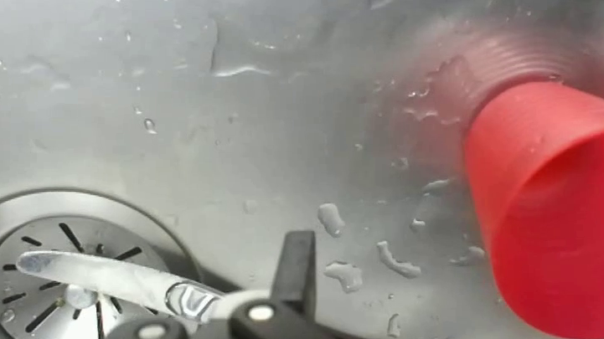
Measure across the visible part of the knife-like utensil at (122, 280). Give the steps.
Real size ≈ 8.4 cm
Edges: (24, 253), (213, 306)
Apparent size = √((213 - 24)² + (306 - 253)²) = 196 px
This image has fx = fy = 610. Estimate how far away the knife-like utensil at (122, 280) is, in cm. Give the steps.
Depth = focal length · real size / apparent size = 610 · 8.4 / 196 = 26.1 cm
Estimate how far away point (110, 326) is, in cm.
29.1
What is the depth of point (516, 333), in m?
0.309
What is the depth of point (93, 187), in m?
0.259
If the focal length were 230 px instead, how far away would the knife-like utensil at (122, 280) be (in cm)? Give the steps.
Depth = focal length · real size / apparent size = 230 · 8.4 / 196 = 9.9 cm
